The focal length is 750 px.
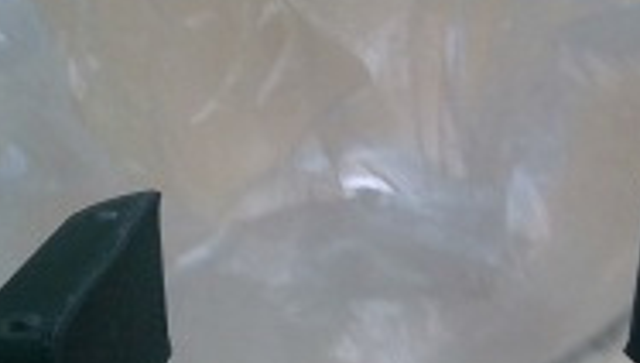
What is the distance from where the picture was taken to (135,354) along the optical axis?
3.62 inches

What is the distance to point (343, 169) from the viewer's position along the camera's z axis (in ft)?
0.854

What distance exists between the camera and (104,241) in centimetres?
8.8

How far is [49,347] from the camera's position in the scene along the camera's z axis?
67 mm
